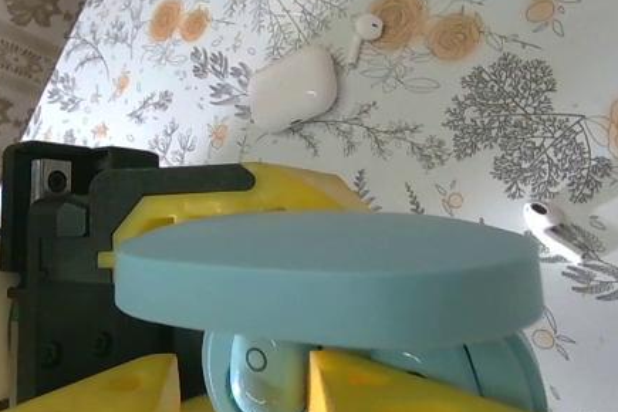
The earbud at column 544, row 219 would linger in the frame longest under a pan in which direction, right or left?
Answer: right
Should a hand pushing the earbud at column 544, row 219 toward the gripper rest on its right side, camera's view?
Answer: yes
